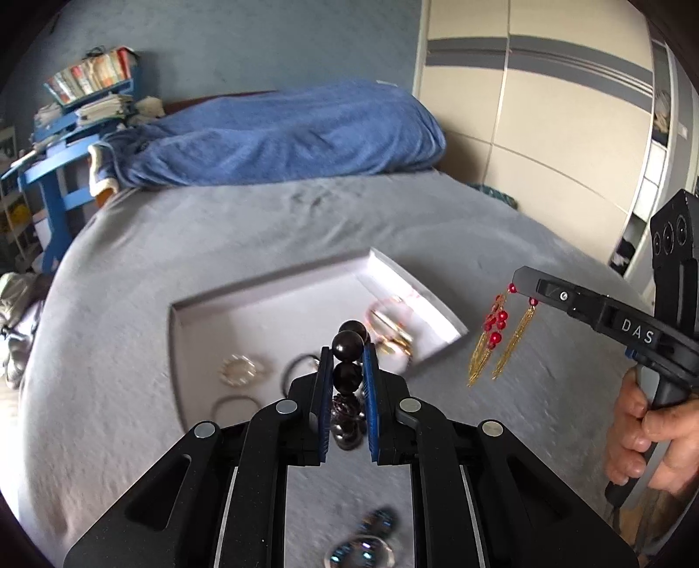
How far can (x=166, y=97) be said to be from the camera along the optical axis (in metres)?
0.983

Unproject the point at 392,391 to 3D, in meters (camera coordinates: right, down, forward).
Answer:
(0.014, 0.035, 0.085)

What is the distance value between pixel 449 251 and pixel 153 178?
2.984 ft

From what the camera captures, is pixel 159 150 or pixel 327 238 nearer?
pixel 327 238

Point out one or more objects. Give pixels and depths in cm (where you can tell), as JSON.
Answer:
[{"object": "grey bed cover", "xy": [262, 218], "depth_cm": 54.1}, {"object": "wardrobe", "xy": [546, 131], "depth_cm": 91.0}, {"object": "earrings", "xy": [496, 335]}, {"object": "black bead bracelet", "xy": [349, 344]}, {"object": "white tray", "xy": [383, 266], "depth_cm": 38.4}]

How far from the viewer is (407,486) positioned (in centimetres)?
17.2

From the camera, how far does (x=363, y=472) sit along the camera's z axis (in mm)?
183

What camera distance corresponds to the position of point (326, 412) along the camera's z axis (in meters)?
0.080

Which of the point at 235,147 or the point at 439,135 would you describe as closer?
the point at 235,147

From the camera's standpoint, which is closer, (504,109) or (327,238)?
(327,238)

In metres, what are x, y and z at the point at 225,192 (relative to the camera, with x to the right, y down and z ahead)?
(-0.371, -0.291, 0.710)

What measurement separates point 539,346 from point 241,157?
94.4cm

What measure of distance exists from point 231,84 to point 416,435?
1.795 m

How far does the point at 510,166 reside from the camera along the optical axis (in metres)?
1.202

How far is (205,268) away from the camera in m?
0.389

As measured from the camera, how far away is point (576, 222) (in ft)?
3.041

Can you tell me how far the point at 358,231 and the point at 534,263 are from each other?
39.3cm

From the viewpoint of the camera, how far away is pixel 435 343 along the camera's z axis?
11.89 inches
